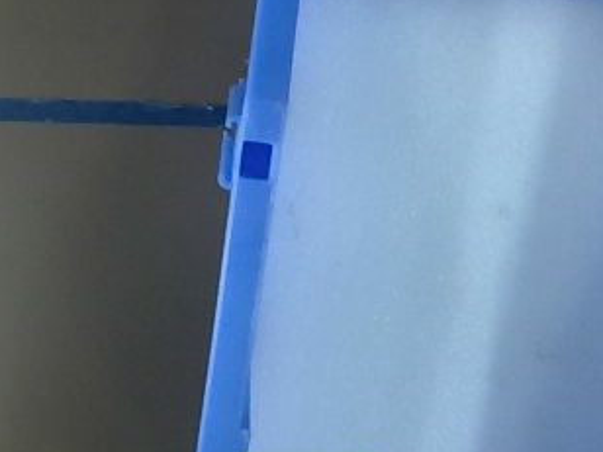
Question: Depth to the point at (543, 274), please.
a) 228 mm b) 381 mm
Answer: b

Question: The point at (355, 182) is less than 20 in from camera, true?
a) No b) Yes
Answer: b

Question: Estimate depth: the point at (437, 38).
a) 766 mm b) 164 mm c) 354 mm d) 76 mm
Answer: c

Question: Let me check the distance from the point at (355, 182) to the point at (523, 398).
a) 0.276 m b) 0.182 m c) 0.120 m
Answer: c

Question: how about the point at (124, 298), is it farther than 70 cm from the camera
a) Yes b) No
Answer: b

